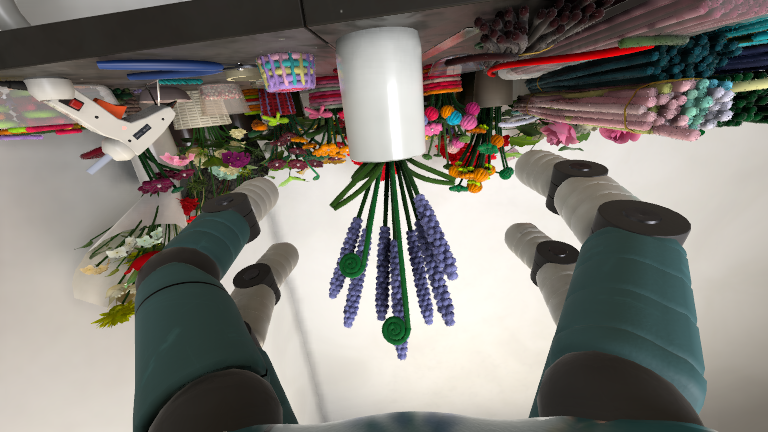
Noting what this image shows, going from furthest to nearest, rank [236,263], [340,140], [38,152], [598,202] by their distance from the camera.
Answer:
[340,140]
[236,263]
[38,152]
[598,202]

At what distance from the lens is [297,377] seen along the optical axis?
1.102 m

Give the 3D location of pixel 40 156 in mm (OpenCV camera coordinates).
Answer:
(-465, -81, 380)

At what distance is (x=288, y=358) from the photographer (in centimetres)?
103.9

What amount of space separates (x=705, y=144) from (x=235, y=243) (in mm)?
1183

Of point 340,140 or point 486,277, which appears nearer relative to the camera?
point 340,140

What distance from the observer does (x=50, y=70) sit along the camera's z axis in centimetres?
23.7

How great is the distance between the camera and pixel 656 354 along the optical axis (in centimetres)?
4.0

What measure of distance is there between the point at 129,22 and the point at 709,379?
1.845 metres

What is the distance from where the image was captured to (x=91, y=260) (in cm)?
39.6

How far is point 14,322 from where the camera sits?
1.136 ft

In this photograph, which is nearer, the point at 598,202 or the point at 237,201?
the point at 598,202

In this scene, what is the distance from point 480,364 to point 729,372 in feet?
2.996

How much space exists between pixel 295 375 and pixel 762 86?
4.237ft

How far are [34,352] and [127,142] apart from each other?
1.006ft

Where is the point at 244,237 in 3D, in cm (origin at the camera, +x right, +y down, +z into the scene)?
(-4.9, 0.8, 9.9)

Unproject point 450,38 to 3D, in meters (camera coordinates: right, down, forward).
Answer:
(0.064, -0.172, 0.272)

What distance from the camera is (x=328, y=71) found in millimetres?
414

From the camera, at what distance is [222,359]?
1.85 inches

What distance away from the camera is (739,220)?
33.35 inches

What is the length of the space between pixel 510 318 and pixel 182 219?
1.065 meters

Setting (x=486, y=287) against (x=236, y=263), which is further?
(x=486, y=287)

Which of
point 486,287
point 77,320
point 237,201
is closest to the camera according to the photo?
point 237,201
